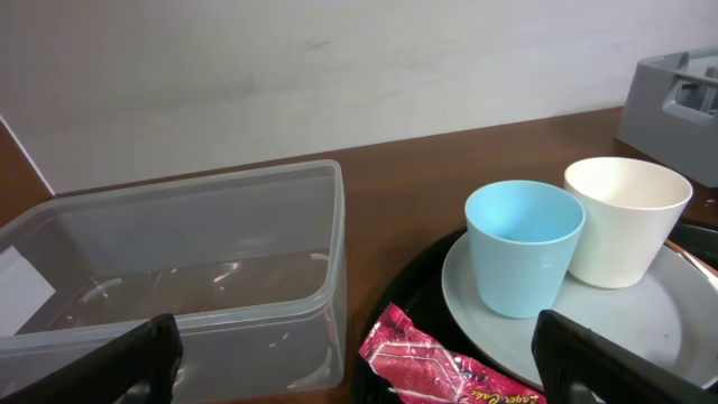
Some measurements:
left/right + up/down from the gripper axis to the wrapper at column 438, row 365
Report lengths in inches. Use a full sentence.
To center the wrapper at column 438, row 365 on the tool axis, the gripper moves 2.1 in right and 5.1 in down.
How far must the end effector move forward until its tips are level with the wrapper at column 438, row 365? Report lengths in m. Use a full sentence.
The approach depth from the fingertips to the wrapper at column 438, row 365 is about 0.097 m.
